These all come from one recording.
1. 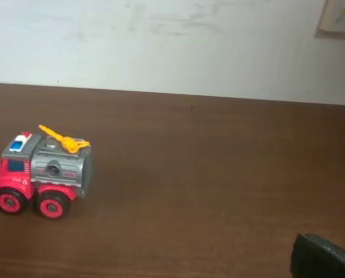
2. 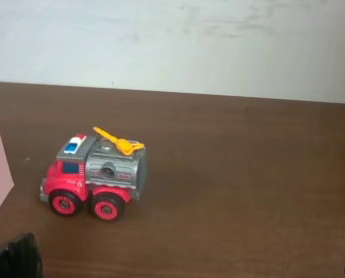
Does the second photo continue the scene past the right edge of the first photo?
No.
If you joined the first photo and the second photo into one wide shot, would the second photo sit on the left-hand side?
Yes.
